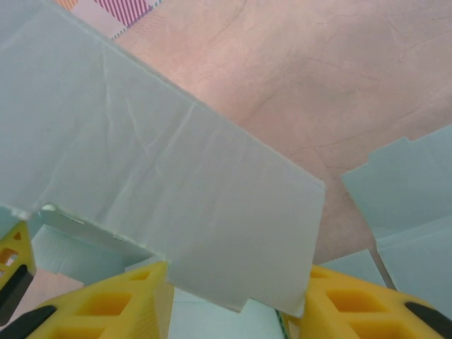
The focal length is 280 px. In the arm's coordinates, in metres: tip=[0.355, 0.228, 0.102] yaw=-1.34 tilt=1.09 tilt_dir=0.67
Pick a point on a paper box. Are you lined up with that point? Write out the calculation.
Paper box: at (177, 177)
Where the gripper would land, going straight down: (326, 288)
Error right in the picture: about 0.015 m, ignoring height (the point only appears left of the landing spot because of the viewpoint)
Error up in the picture: about 0.018 m
Picture right, in the arm's axes = (cos(yaw), sin(yaw)) = (cos(-1.34), sin(-1.34)) = (0.229, -0.973)
Picture up, in the arm's axes = (-sin(yaw), cos(yaw)) = (0.973, 0.229)
Move = error right * picture right + error up * picture up = 0.015 * (0.229, -0.973) + 0.018 * (0.973, 0.229) = (0.021, -0.010) m
New position = tip + move = (0.355, 0.228) + (0.021, -0.010) = (0.376, 0.218) m
Length of the move = sqrt(0.021^2 + (-0.010)^2) = 0.023 m
Lined up (within 0.02 m)? 0.023 >= 0.02, so no
